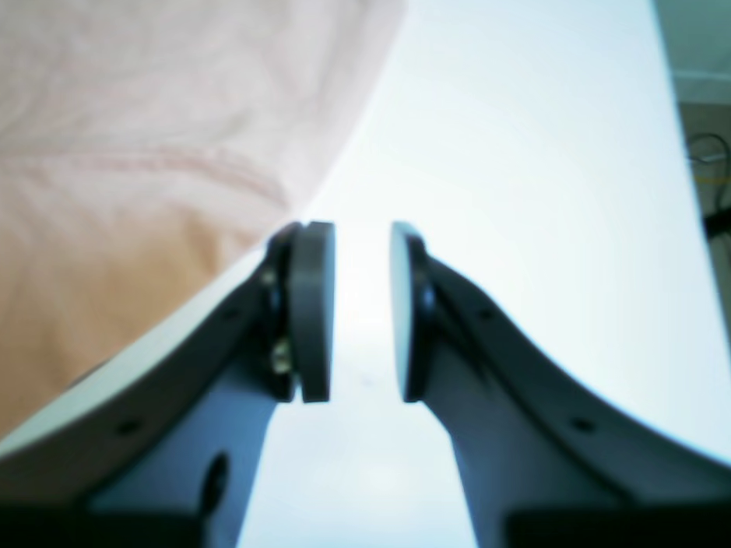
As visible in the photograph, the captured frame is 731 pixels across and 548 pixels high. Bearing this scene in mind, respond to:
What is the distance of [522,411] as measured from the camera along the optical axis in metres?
0.06

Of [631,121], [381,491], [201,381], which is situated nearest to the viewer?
[201,381]

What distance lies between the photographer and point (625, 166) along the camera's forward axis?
234 millimetres

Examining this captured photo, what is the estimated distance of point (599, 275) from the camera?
0.22m

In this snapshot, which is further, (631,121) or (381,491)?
(631,121)

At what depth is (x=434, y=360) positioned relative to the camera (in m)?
0.09

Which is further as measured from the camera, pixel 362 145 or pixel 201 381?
pixel 362 145

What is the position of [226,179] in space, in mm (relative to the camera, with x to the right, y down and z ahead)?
(-70, -47, 213)

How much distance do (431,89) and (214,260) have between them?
0.15 meters

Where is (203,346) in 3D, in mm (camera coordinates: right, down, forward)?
(-28, 13, 75)

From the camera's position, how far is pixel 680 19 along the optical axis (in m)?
0.97

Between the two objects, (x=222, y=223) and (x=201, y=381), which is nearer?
(x=201, y=381)

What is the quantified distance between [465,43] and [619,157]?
0.11m

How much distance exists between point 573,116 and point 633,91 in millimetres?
43

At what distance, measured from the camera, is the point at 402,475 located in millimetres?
184

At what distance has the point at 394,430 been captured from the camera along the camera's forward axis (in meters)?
0.19

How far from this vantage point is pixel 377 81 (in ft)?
0.78

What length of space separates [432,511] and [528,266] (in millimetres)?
122

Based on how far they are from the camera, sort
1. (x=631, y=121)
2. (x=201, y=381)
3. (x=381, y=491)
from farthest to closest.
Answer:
(x=631, y=121), (x=381, y=491), (x=201, y=381)

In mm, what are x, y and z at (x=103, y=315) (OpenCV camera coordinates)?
(-119, 19, 192)

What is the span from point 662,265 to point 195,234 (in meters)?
0.23

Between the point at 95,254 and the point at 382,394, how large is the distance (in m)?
0.15

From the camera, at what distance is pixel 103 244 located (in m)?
0.20
